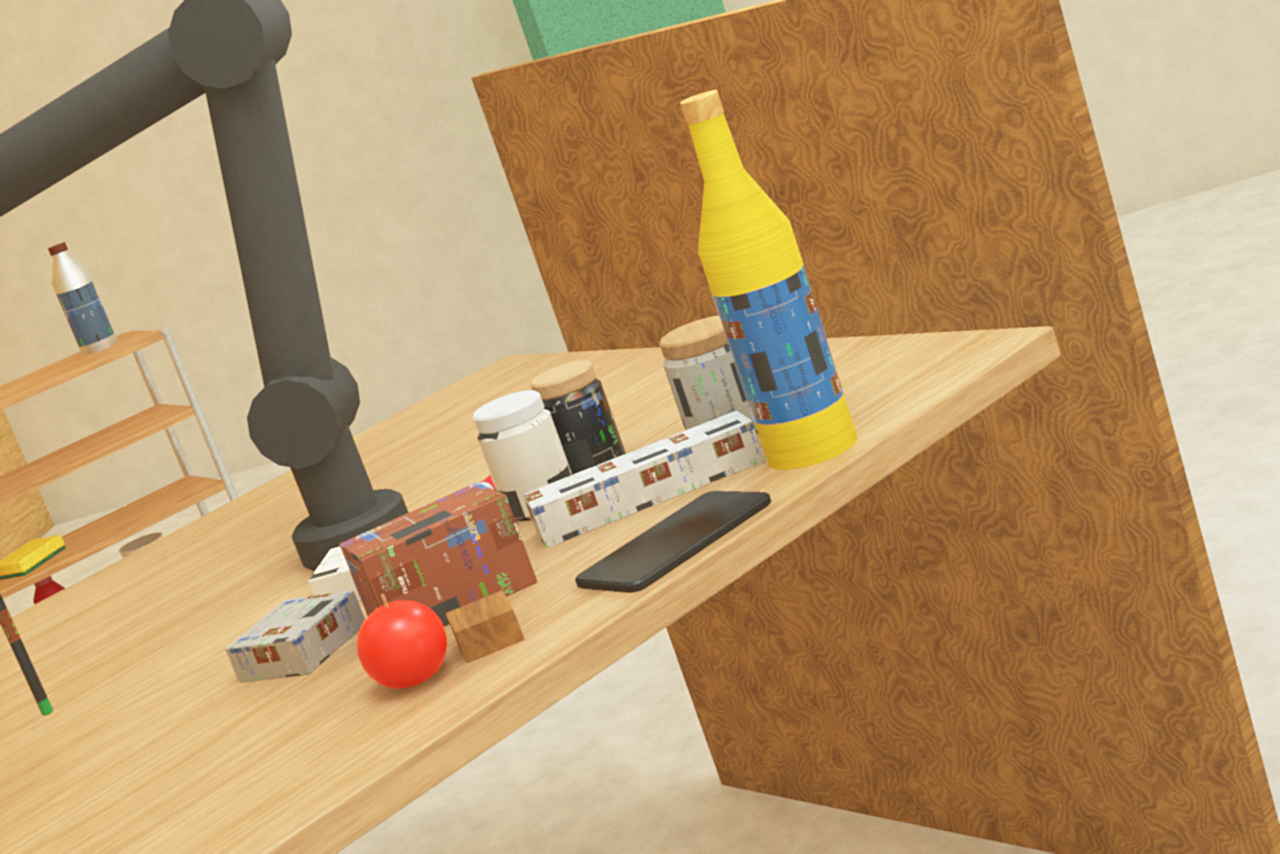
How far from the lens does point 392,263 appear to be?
4.925 meters

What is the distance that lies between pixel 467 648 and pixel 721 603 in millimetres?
1018

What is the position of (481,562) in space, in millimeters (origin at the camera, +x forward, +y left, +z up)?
(1458, 120, -103)

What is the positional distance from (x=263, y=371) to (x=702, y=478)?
401 mm

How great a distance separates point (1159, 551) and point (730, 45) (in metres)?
0.655

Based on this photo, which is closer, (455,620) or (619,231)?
(455,620)

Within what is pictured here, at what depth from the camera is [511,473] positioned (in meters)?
1.618

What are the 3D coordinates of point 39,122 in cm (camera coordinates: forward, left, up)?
(165.3, 51.7, 26.2)

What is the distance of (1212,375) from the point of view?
338.3cm

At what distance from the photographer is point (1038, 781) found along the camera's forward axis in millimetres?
2079

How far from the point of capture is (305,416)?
1.650 m

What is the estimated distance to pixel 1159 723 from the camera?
1.914 metres

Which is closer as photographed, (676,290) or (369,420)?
(676,290)

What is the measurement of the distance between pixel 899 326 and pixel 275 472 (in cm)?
332.1

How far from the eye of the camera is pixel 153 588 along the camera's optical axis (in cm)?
182.5

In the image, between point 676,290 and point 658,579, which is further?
point 676,290

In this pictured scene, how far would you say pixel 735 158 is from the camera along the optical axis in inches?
58.63
